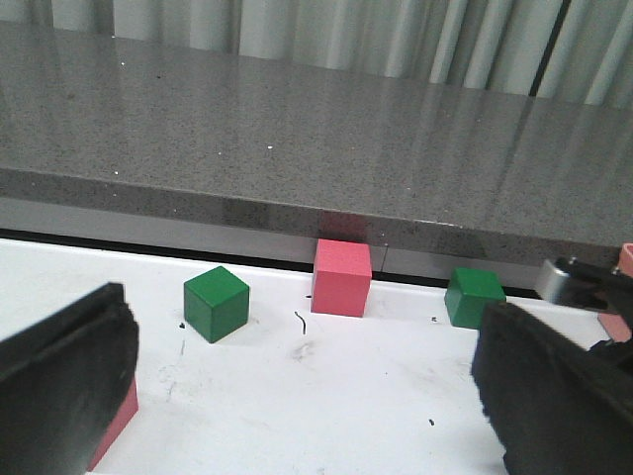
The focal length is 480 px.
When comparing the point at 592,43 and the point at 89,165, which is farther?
the point at 592,43

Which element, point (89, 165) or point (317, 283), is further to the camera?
point (89, 165)

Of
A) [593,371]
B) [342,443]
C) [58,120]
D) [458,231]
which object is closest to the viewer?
[593,371]

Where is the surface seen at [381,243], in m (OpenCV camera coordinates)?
(0.076, 0.034, 0.576)

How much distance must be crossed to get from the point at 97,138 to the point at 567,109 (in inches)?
36.68

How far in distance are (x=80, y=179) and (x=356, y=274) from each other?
323 mm

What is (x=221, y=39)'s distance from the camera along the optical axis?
1102 millimetres

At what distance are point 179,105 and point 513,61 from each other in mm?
753

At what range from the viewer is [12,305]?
0.496 metres

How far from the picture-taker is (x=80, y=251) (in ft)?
1.902

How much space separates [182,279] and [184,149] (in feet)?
0.582

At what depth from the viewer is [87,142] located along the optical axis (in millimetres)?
617

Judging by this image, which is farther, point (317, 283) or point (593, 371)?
point (317, 283)

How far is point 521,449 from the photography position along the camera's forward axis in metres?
0.085

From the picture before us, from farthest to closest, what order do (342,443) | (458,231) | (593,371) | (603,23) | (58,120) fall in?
1. (603,23)
2. (58,120)
3. (458,231)
4. (342,443)
5. (593,371)

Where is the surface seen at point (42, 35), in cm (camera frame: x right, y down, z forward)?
(-56.9, -37.3, 101.1)

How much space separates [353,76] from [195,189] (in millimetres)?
617

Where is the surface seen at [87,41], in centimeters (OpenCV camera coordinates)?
(-47.9, -36.4, 102.0)

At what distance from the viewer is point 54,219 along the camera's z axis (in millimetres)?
578

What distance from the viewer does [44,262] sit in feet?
1.828

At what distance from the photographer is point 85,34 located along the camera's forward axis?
3.493ft

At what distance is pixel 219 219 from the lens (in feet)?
1.860

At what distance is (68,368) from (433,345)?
48.9 cm
